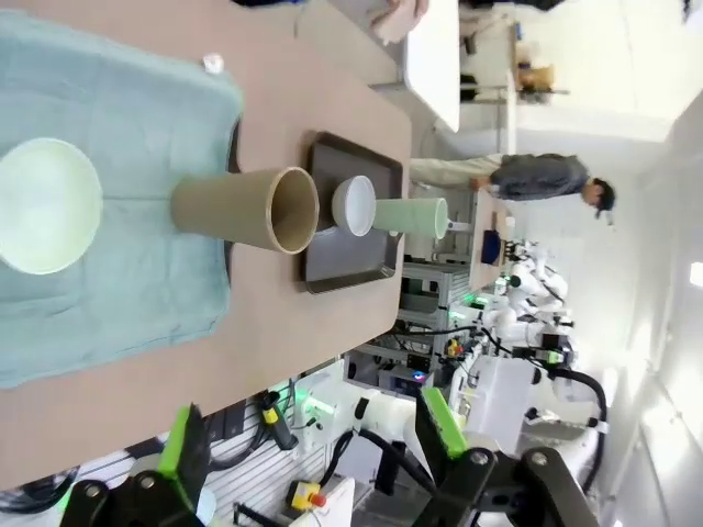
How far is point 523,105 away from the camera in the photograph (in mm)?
3753

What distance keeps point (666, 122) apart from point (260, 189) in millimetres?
4584

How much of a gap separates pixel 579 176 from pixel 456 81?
3.442 feet

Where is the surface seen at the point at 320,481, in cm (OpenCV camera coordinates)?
(-7.4, 67.2, 115.5)

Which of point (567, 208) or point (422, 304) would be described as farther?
point (567, 208)

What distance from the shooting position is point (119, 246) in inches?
15.10

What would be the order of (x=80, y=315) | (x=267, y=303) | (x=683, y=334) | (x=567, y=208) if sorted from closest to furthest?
(x=80, y=315) < (x=267, y=303) < (x=683, y=334) < (x=567, y=208)

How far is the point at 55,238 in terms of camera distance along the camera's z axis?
0.304 metres

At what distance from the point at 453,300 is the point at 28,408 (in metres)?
2.359

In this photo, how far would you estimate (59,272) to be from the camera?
1.062 ft

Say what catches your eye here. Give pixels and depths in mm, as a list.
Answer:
- brown cup (247, 209): 368 mm

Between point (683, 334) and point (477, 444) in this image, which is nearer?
point (477, 444)

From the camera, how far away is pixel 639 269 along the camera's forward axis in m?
4.305

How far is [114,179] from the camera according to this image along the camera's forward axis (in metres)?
0.368

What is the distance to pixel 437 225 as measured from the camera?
86.1cm

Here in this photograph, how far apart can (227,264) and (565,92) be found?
4.406m

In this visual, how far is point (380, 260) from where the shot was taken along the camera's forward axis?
977 mm

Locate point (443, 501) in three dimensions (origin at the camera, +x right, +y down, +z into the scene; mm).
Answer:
(23, 54, 80)
